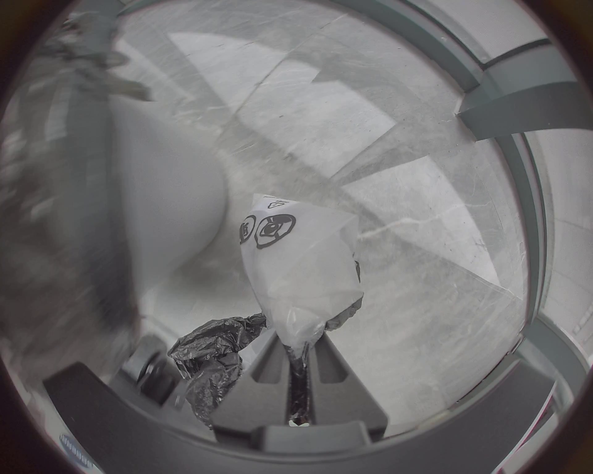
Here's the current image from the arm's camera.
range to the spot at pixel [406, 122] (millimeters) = 175
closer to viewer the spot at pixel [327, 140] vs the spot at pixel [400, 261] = spot at pixel [327, 140]
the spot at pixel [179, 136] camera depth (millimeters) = 183
